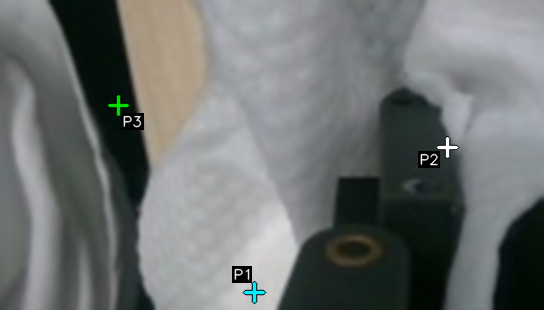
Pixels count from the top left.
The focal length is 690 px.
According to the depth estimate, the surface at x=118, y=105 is 32.2 cm from the camera.
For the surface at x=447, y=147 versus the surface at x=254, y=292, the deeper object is the surface at x=254, y=292.
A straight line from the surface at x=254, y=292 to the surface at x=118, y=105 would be 21.8 cm long.
